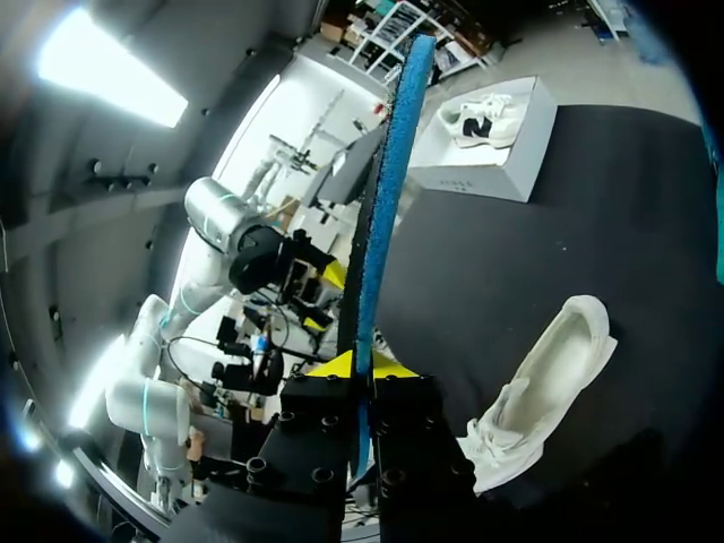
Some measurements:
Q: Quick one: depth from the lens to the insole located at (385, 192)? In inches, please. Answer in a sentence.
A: The camera sees the insole located at (385, 192) at a depth of 2.7 in.
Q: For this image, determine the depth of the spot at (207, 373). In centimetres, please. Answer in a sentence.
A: Along the camera's viewing axis, the spot at (207, 373) is 431.3 cm out.
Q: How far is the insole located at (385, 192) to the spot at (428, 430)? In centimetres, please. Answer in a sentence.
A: Measured in 3D, the distance from the insole located at (385, 192) to the spot at (428, 430) is 7.7 cm.
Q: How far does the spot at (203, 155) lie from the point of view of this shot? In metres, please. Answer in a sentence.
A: The camera sees the spot at (203, 155) at a depth of 3.434 m.
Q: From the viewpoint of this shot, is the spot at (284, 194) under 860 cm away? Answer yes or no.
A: yes
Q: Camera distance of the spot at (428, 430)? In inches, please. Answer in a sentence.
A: Relative to the camera, the spot at (428, 430) sits at a depth of 2.5 in.
